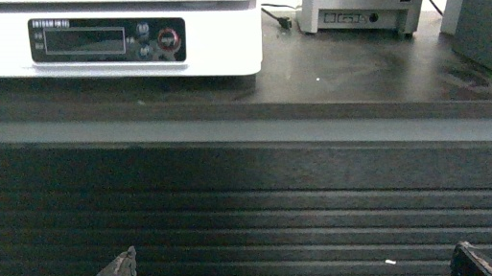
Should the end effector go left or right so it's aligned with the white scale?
Left.
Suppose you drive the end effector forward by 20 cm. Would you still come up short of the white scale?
Yes.
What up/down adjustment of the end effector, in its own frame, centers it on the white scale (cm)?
Up by 2.2 cm.
